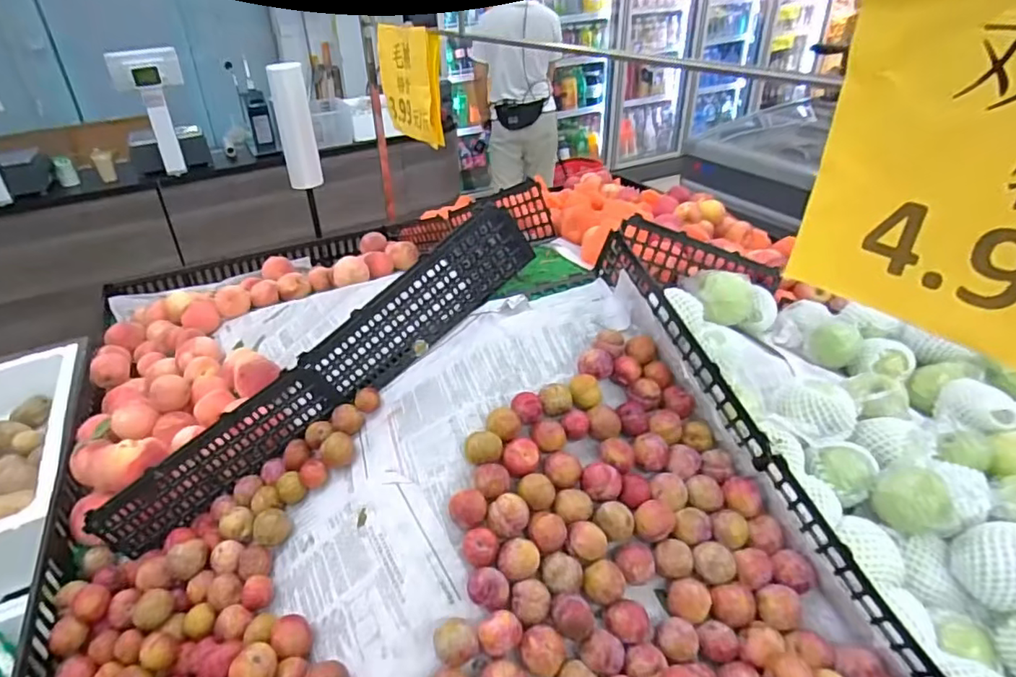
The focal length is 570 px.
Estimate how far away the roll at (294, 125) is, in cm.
157.1
